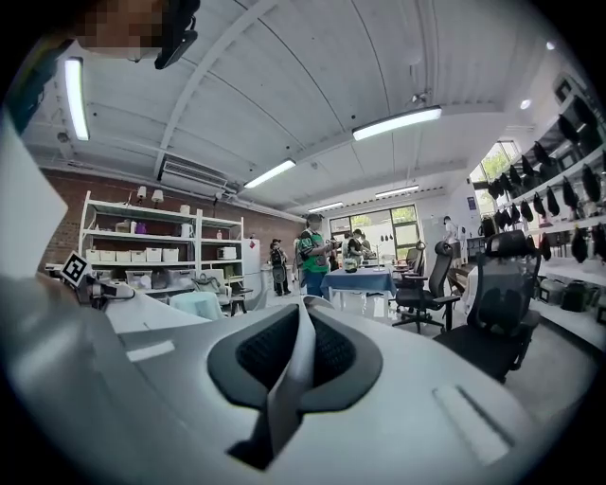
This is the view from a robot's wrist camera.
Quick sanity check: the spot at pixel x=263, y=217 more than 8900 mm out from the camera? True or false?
false
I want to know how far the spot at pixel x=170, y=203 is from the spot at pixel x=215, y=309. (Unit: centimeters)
274.4 cm
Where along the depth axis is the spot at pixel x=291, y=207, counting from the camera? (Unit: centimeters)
512.9 cm
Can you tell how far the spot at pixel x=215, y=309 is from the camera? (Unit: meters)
1.321 m
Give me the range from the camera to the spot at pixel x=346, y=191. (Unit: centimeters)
395.9 cm
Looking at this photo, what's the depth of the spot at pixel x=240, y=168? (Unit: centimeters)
275.0 cm
